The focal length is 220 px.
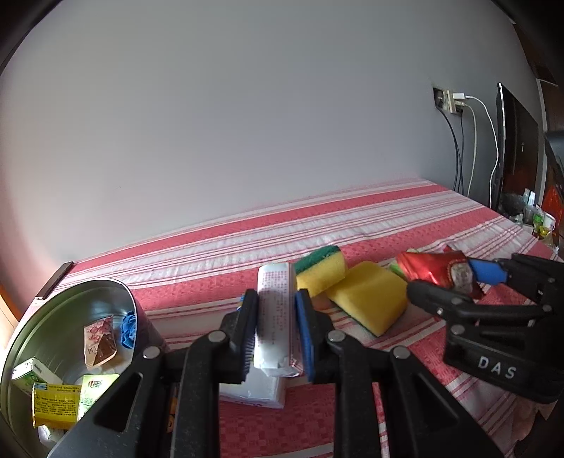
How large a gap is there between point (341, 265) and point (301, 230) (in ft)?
0.598

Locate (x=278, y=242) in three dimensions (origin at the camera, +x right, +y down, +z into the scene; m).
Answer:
(0.004, 0.002, 0.330)

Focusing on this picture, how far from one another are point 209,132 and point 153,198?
7.30 inches

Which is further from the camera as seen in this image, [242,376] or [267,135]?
[267,135]

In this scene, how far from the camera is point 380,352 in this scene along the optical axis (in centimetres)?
6.9

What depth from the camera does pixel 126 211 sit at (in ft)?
1.324

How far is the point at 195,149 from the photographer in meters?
0.386

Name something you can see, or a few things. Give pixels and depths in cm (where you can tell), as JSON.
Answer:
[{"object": "white printed packet", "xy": [275, 310], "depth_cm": 10.9}, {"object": "metal tin", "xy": [53, 317]}]

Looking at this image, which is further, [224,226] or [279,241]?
[224,226]

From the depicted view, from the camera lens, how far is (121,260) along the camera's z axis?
14.45 inches

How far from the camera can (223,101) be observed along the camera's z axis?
351mm

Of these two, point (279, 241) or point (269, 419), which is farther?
point (279, 241)

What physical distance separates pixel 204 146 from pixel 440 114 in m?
0.694

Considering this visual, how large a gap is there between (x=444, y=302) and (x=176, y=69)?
20.38 inches

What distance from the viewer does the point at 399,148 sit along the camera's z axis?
0.473 metres

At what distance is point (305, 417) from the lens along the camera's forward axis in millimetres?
112

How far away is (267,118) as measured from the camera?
387 mm

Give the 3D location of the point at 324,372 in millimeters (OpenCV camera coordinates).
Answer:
(17, 46, 63)
